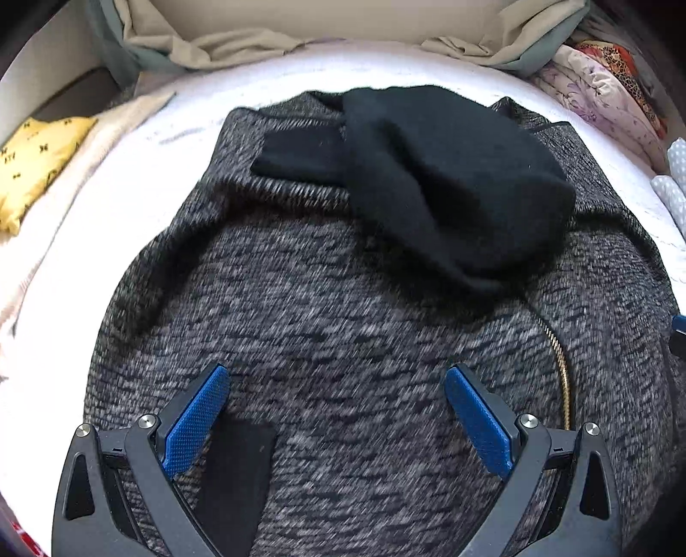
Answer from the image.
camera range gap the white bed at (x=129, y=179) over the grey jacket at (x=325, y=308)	4.4 inches
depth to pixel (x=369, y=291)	5.1 inches
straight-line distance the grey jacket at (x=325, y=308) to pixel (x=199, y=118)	14.9 inches
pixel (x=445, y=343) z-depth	4.5 inches
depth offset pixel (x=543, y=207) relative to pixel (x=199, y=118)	-7.0 inches
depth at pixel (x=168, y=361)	4.5 inches
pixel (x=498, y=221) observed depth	4.6 inches
